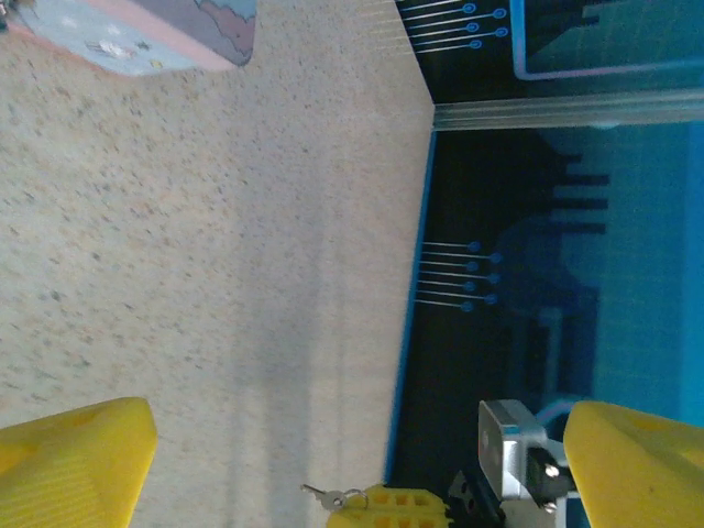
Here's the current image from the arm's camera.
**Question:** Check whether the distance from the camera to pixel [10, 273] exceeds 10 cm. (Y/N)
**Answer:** Y

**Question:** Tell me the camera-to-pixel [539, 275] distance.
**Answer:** 73.2 cm

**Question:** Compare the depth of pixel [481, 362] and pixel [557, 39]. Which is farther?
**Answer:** Pixel [481, 362]

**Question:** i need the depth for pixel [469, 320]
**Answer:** 76.0 cm

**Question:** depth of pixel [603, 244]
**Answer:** 70.4 cm

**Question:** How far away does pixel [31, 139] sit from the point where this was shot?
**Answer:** 18.2 cm

